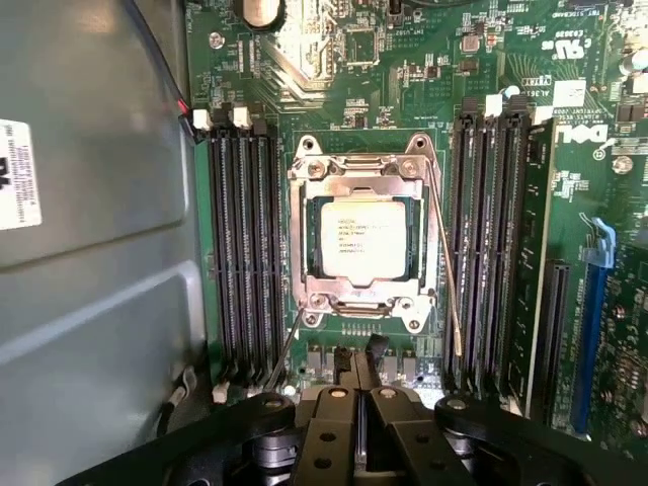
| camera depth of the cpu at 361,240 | 0.20 meters. |
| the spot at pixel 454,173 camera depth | 0.19 meters. |
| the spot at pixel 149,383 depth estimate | 0.19 meters. |
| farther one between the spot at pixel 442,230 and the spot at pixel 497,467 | The spot at pixel 442,230. |
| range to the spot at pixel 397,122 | 0.20 meters. |
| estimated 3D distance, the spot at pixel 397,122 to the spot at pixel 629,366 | 0.15 meters. |
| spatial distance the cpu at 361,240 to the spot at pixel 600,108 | 0.13 meters. |
